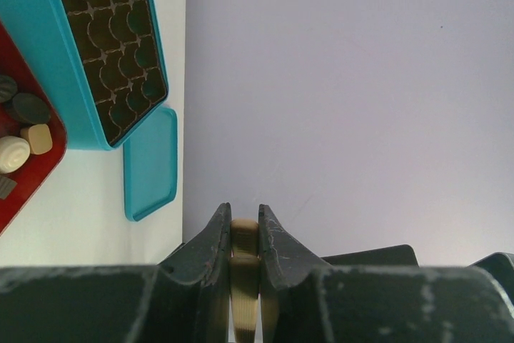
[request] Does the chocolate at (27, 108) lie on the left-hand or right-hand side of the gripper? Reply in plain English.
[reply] For alignment with the chocolate at (27, 108), the direction of travel is left.
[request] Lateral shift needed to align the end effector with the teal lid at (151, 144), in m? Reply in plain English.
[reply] The lateral shift required before the jaws line up with the teal lid at (151, 144) is 0.168 metres to the left.
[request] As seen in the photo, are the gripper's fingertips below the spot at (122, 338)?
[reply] No.
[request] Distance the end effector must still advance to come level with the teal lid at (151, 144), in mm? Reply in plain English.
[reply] Measured along the approach axis, the fingertips are short of the teal lid at (151, 144) by 301 millimetres.
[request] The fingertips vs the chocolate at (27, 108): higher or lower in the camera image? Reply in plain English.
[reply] The fingertips are lower in the camera image.
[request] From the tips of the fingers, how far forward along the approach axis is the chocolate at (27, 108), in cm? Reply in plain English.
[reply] Looking down the gripper's axis, the fingertips are behind the chocolate at (27, 108) by 13.0 centimetres.
